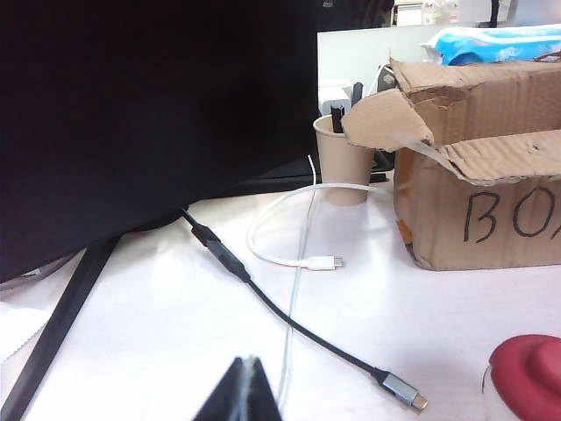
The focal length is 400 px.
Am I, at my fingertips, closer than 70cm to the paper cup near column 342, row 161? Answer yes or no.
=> Yes.
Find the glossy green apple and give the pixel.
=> I don't see any glossy green apple in this image.
